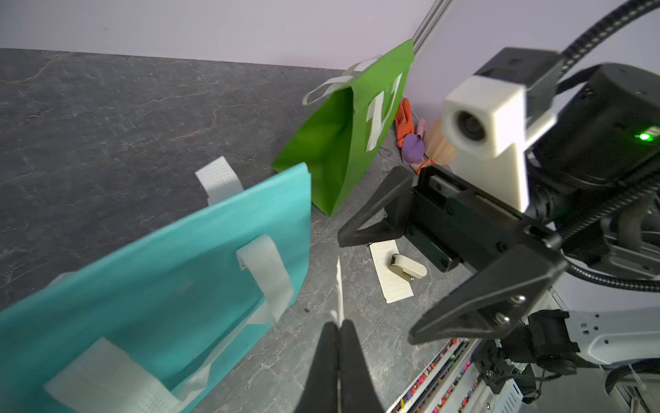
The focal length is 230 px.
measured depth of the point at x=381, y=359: 0.379 m
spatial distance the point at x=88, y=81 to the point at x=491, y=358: 0.854 m
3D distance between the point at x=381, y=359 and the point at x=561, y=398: 0.450 m
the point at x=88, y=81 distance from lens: 0.380 m
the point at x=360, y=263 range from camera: 0.443 m
